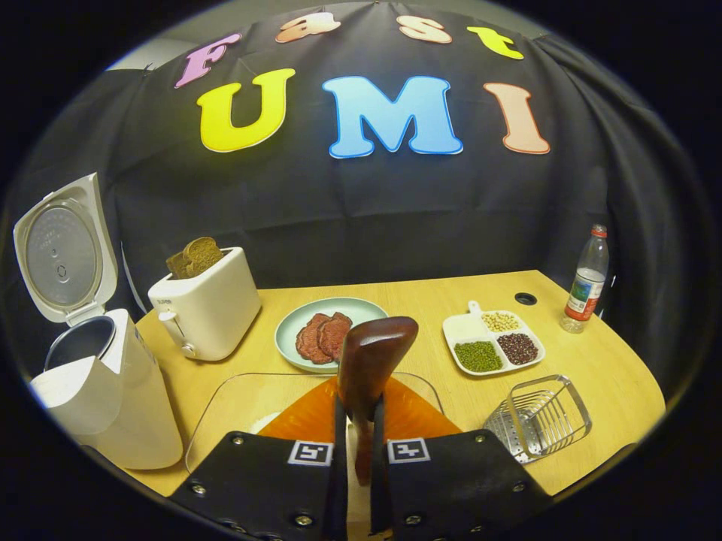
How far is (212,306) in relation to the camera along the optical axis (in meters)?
0.32

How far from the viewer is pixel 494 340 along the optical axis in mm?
325

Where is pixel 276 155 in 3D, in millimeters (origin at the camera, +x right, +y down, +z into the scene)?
(-220, -345, 542)

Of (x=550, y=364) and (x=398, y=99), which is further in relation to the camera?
(x=398, y=99)

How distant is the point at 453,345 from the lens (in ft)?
1.11

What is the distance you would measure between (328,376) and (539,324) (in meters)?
0.39

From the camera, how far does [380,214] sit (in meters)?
0.59

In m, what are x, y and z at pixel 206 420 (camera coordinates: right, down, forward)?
(-0.211, 0.232, 0.217)

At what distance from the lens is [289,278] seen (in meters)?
0.68

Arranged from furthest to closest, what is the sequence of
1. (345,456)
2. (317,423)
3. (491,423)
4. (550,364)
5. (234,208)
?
(234,208)
(550,364)
(491,423)
(317,423)
(345,456)

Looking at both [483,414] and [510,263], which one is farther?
[510,263]

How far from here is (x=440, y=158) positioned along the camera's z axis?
52.4cm

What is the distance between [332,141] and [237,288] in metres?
0.45

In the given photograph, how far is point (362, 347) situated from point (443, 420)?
0.06 m

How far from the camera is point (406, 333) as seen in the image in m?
0.08

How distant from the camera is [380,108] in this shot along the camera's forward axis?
482 mm

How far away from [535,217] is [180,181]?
1.09 m

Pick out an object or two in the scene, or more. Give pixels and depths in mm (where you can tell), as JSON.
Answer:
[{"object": "white rice cooker", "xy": [122, 406]}, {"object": "bottle", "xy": [587, 281]}, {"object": "metal chopstick holder", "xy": [540, 417]}, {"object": "white toaster", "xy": [205, 304], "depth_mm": 308}, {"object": "dark wooden spoon", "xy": [374, 349], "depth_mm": 82}, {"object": "clear glass bowl", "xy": [227, 409]}]
